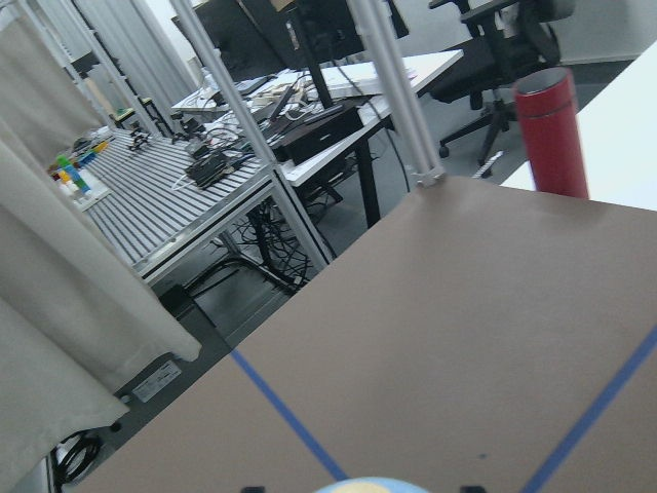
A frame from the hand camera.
Q1. From where the camera sits, does the point at (481, 188) lie nearer than the point at (564, 70)? Return JSON.
A1. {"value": false}

Q2. Range to the point at (310, 287) (inches)? Return JSON.
A2. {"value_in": 26.1}

Q3. What's the front-to-back distance from the point at (349, 318) to the point at (3, 198), relative to the camera (inches)? Return JSON.
A3. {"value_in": 12.7}

